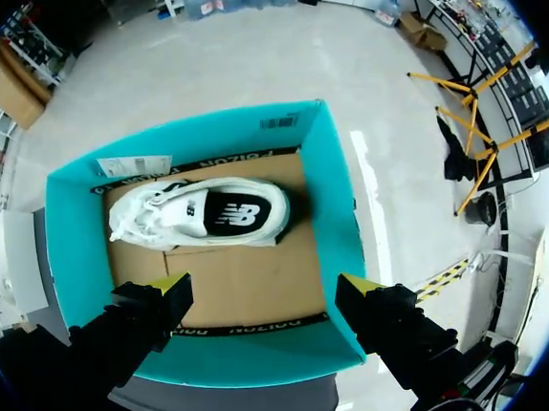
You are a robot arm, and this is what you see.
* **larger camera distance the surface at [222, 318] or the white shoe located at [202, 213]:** surface at [222, 318]
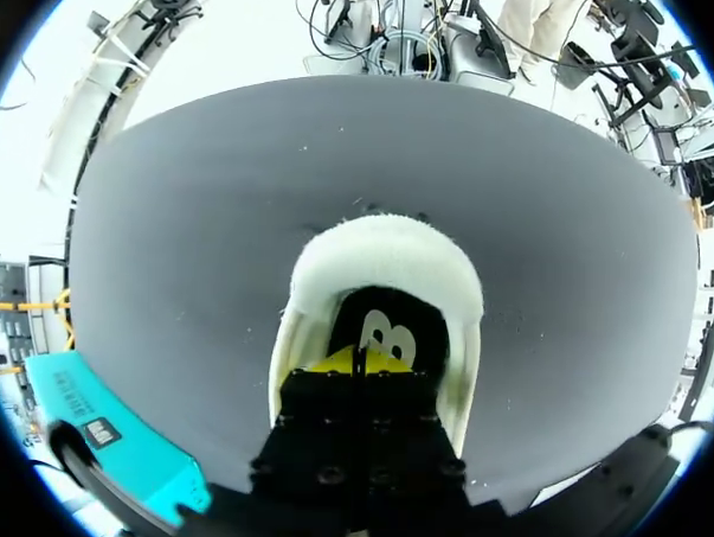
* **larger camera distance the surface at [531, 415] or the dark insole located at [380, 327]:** surface at [531, 415]
